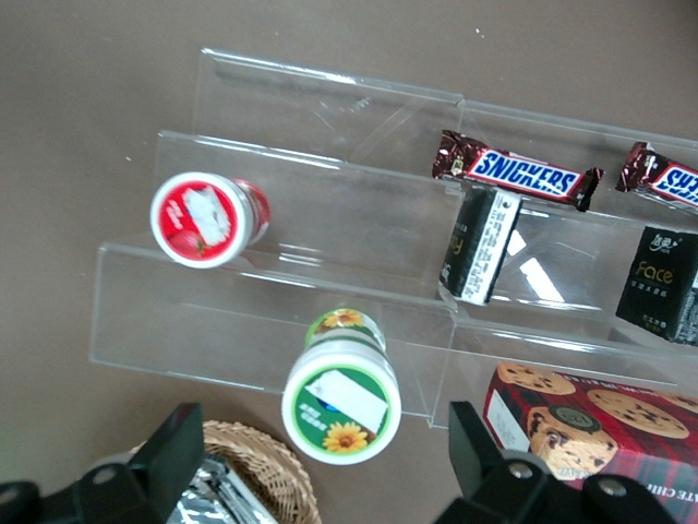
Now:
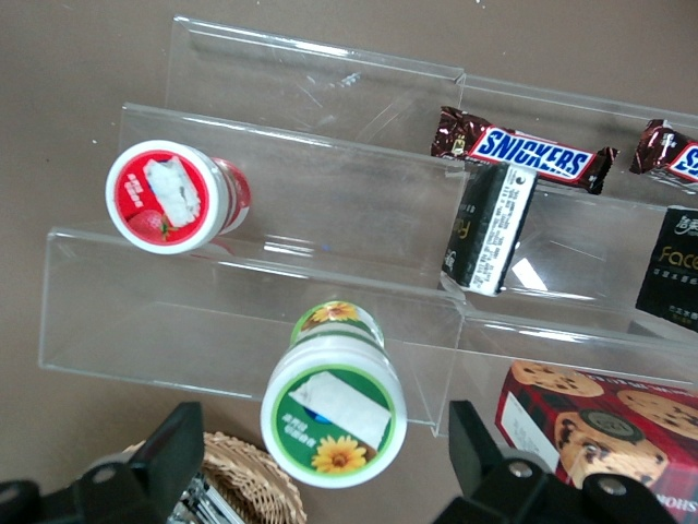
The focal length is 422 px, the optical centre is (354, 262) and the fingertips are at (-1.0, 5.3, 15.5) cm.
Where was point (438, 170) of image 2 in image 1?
[437, 190]
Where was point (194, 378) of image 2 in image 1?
[221, 373]
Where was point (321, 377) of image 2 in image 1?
[331, 374]
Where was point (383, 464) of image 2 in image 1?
[381, 446]
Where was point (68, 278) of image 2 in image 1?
[115, 286]
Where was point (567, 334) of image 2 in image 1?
[550, 340]
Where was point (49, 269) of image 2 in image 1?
[100, 278]
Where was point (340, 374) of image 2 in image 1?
[347, 372]
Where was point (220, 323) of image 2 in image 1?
[244, 326]
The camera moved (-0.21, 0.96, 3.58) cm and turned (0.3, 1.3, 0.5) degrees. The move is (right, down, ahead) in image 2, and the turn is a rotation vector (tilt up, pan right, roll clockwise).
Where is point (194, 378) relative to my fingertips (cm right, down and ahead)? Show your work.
In image 1: (221, 373)
Lens distortion: small
Corrected for the turn = (221, 373) rotated by (-0.3, -1.3, -0.5) degrees = (211, 377)
Disparity in x = 211 − 194 = 17 px
Pixels from centre = 211 − 354 = -143 px
Depth = (focal length × move right − pixels from centre × move ahead) / disparity = (422 × (-0.21) − (-143) × 3.58) / 17 = (-88.62 − (-511.94)) / 17 = 423.32 / 17 = 24.9 cm
Right of the camera = (x − centre x) × depth / focal length = (194 − 354) × 24.9 / 422 = -9.4 cm
Down from the camera = (y − centre y) × depth / focal length = (378 − 262) × 24.9 / 422 = 6.8 cm
From the fingertips = (right, down, depth) − fingertips = (-9.4, 6.8, 24.9) − (-1.0, 5.3, 15.5) = (-8.4, 1.5, 9.4) cm
If I closed now, would that point be between the fingertips? no
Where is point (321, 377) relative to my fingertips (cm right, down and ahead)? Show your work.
In image 1: (331, 374)
Lens distortion: small
Corrected for the turn = (331, 374) rotated by (-0.3, -1.3, -0.5) degrees = (322, 377)
Disparity in x = 322 − 321 = 1 px, too small to triangulate
Estimated depth ≈ 15.1 cm
Right of the camera = (x − centre x) × depth / focal length = (321 − 354) × 15.1 / 422 = -1.2 cm
Down from the camera = (y − centre y) × depth / focal length = (377 − 262) × 15.1 / 422 = 4.1 cm
From the fingertips = (right, down, depth) − fingertips = (-1.2, 4.1, 15.1) − (-1.0, 5.3, 15.5) = (-0.2, -1.2, -0.4) cm
If I closed now, would that point be between the fingertips? maybe
